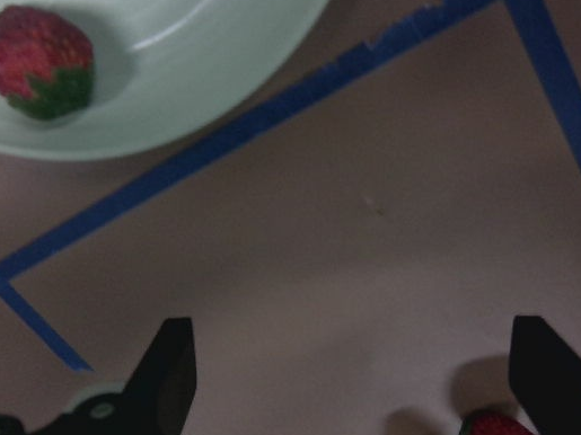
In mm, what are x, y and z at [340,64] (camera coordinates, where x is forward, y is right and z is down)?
(170, 16, -50)

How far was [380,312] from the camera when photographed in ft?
0.701

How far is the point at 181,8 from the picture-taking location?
16.3cm

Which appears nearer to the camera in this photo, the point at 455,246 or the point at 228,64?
the point at 228,64

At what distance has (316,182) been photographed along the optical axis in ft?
0.629

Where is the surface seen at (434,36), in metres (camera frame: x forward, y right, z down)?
(0.162, 0.045, -0.057)

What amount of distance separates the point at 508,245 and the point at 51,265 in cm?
18.6

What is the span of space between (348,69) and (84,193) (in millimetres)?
114

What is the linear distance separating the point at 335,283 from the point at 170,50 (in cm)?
10.6

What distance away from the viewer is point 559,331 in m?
0.205

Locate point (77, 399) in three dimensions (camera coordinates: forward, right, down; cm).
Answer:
(26.1, -10.3, 8.8)

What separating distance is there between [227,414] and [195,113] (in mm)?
155

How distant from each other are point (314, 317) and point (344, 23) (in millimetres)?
117

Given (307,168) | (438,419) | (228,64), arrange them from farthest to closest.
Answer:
1. (438,419)
2. (307,168)
3. (228,64)

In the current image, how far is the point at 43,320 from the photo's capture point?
246 millimetres

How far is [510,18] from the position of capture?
15.6cm

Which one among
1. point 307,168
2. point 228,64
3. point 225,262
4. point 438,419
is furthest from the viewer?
point 438,419

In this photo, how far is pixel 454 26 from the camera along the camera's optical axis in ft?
0.523

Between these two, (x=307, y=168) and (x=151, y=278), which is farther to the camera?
(x=151, y=278)

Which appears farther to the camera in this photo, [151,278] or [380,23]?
[151,278]

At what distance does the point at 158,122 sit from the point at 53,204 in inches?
2.87

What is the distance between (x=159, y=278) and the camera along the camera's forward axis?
224mm

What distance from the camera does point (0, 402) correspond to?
0.278 m
